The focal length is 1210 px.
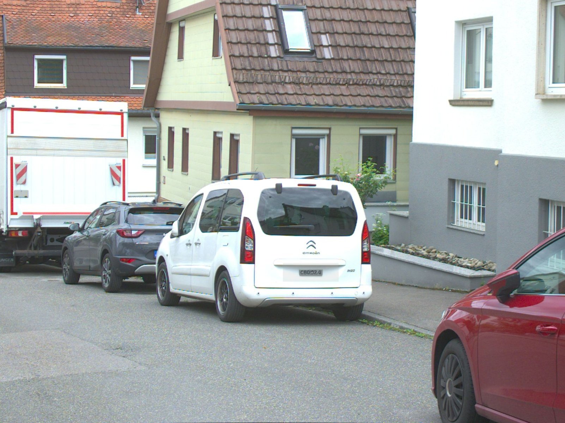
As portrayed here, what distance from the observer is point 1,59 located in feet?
148

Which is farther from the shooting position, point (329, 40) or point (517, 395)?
point (329, 40)

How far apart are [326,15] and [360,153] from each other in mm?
3261

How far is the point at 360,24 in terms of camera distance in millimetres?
26570

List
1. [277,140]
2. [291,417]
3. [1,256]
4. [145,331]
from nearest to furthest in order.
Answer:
1. [291,417]
2. [145,331]
3. [277,140]
4. [1,256]

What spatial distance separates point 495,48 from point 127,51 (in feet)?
87.6

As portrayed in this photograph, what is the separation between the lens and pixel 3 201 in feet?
83.0

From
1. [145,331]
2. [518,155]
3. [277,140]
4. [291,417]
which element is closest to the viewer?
[291,417]

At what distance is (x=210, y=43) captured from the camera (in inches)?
1136

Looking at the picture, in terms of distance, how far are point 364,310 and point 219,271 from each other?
188 centimetres

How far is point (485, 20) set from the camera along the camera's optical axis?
65.2ft

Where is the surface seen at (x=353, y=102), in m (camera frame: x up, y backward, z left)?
(2.27, -25.23, -1.48)

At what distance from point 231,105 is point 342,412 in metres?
18.8

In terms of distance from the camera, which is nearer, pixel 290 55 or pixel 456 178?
pixel 456 178

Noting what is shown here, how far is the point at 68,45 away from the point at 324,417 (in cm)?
3770

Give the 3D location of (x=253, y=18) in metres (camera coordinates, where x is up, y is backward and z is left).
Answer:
(4.10, -25.89, 0.62)

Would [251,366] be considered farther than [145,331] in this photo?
No

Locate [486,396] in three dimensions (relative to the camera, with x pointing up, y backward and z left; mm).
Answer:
(-1089, -7172, -1206)

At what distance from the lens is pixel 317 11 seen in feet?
86.7

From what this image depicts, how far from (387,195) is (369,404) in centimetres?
1308

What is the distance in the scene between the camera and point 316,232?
1434 cm

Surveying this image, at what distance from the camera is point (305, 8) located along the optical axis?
1032 inches

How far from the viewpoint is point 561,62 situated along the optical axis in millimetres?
16030
